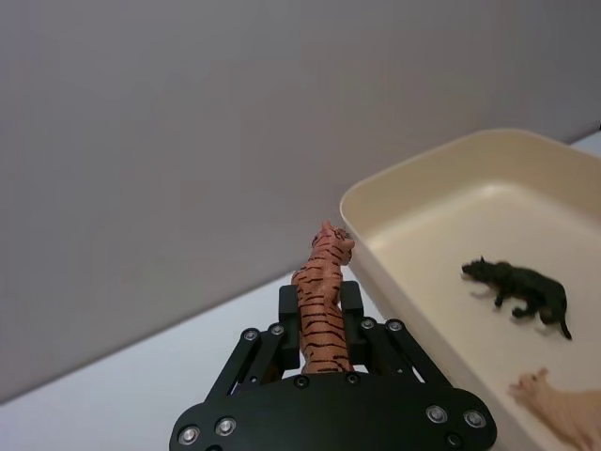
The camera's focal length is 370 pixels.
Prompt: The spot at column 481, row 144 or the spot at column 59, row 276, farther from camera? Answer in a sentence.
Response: Checking the spot at column 481, row 144 against the spot at column 59, row 276, the farther from the camera turns out to be the spot at column 481, row 144.

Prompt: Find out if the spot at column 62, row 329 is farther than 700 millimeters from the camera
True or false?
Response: false

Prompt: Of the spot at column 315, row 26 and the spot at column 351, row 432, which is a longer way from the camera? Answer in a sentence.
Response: Between the spot at column 315, row 26 and the spot at column 351, row 432, the greater distance from the camera belongs to the spot at column 315, row 26.

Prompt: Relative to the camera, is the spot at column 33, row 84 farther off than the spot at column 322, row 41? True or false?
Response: false

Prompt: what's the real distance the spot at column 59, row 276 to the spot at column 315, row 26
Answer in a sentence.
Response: The Euclidean distance from the spot at column 59, row 276 to the spot at column 315, row 26 measures 315 millimeters.

